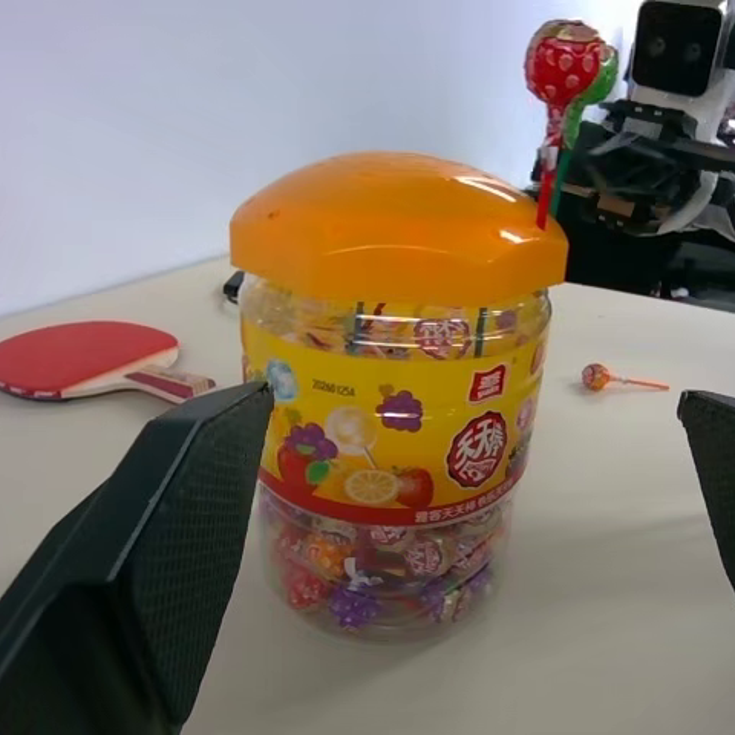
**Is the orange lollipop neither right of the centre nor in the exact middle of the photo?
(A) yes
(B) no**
B

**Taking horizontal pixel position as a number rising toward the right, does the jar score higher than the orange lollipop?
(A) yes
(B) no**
B

